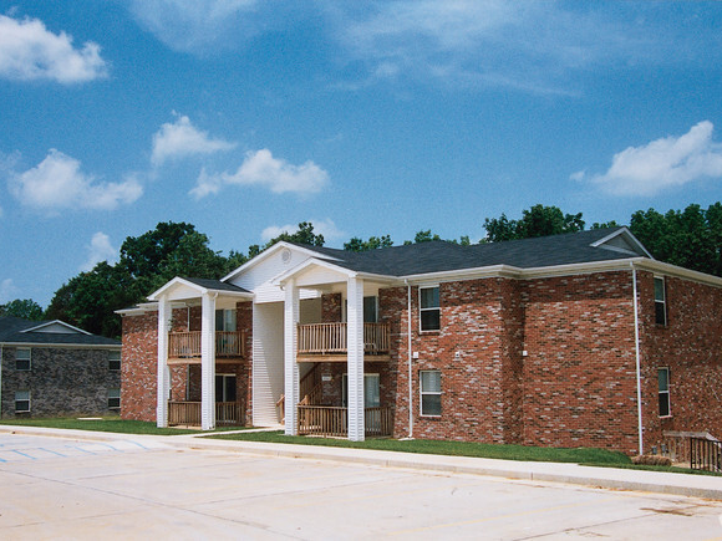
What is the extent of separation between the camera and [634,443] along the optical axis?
71.8 feet

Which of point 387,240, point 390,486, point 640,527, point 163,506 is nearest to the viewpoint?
point 640,527

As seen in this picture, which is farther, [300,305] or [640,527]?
[300,305]

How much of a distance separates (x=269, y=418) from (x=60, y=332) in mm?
22831

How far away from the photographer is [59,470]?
1874cm

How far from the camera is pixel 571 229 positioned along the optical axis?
63.4 m

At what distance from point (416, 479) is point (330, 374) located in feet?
42.0

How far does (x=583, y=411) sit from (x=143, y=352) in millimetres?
22865

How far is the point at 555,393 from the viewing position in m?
23.6

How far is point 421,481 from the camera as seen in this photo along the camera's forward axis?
16114 millimetres

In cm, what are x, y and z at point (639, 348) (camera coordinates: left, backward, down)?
(-793, -2210, 224)

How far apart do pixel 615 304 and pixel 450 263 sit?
18.7 feet

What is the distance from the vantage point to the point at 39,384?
4526 centimetres

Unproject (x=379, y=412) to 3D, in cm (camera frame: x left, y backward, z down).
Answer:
(-62, -2636, 485)

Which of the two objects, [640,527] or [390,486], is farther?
[390,486]

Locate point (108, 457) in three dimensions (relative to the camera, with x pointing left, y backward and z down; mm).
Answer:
(7177, -21866, 5317)

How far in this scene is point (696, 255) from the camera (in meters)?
50.1

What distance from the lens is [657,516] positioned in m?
11.8

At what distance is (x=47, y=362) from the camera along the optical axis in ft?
150

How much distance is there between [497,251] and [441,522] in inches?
693

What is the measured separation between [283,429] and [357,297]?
739 centimetres

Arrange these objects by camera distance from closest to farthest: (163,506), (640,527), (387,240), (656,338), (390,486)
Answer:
(640,527), (163,506), (390,486), (656,338), (387,240)

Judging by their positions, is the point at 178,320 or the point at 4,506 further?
the point at 178,320
